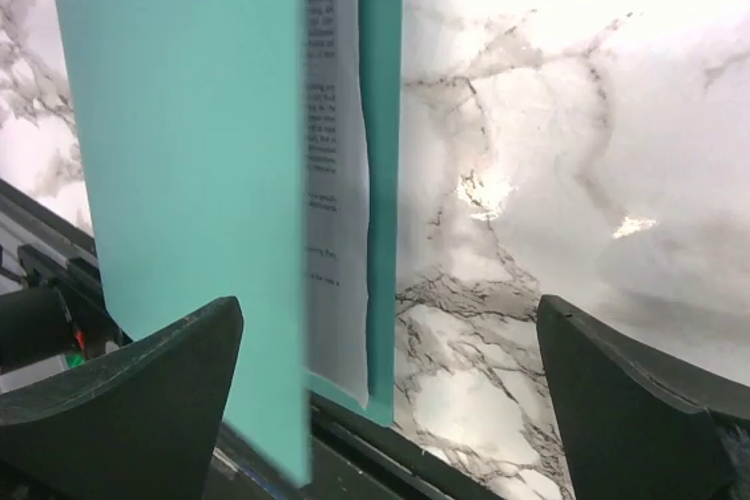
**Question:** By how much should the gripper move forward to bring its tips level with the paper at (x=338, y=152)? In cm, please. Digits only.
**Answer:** 9

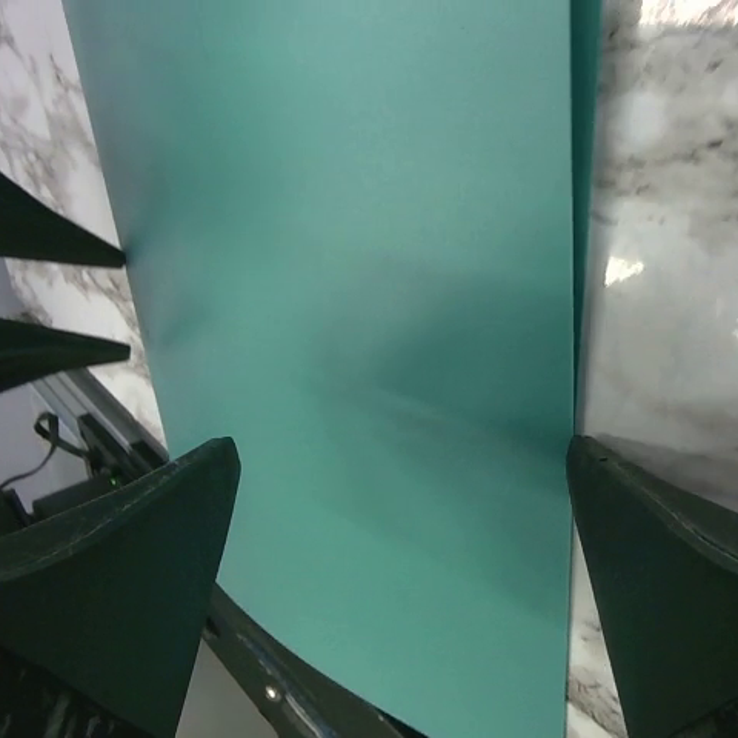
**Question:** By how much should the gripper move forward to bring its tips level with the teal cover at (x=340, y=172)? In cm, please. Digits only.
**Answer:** 8

